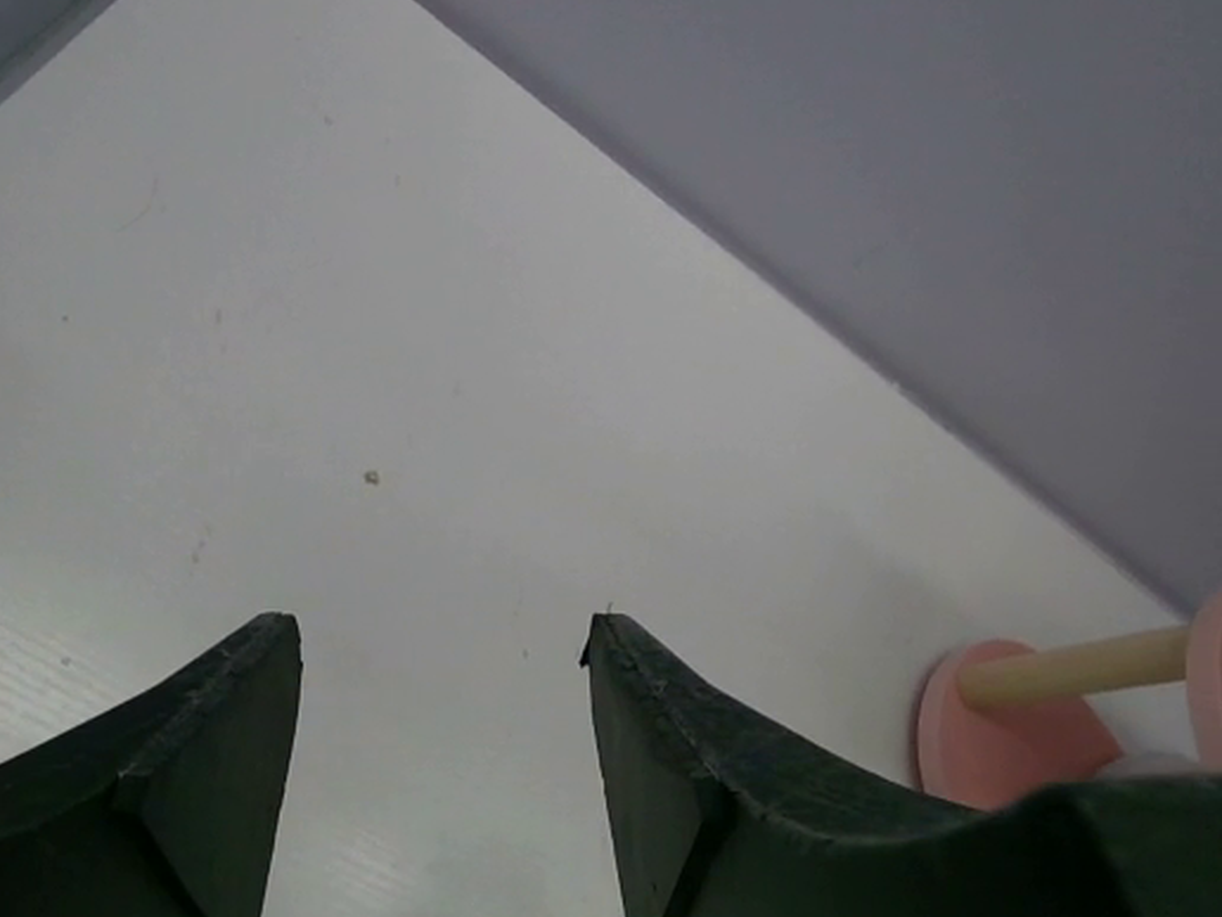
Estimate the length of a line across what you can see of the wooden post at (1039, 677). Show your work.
Physical size ≈ 13.5 cm
Opposite edges: (961, 692), (1184, 652)
Apparent size = √((1184 - 961)² + (692 - 652)²) = 227 px
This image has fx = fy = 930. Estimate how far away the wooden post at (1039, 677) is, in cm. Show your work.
Depth = focal length · physical size / apparent size = 930 · 13.5 / 227 = 55.3 cm
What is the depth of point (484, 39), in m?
0.627
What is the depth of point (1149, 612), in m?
0.771
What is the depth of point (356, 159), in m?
0.552
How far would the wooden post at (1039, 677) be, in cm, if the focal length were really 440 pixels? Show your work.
Depth = focal length · physical size / apparent size = 440 · 13.5 / 227 = 26.2 cm
